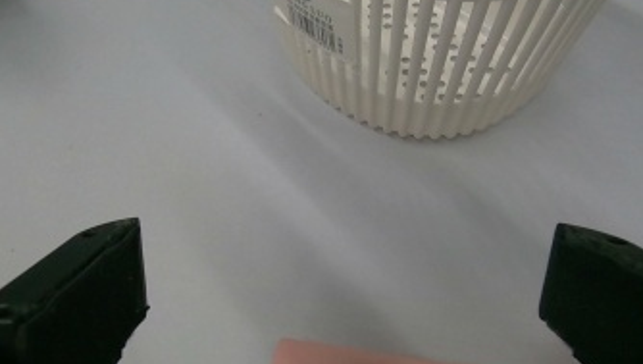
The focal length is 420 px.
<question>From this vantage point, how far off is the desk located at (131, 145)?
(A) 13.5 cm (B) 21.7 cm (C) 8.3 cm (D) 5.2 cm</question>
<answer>B</answer>
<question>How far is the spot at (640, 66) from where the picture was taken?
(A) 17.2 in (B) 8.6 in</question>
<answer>B</answer>
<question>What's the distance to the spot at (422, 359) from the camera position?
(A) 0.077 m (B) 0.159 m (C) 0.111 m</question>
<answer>B</answer>
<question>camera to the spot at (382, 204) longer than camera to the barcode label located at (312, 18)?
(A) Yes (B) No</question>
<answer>A</answer>
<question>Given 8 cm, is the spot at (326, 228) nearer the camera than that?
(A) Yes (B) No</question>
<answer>B</answer>
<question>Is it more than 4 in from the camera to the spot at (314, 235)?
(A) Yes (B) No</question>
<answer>A</answer>
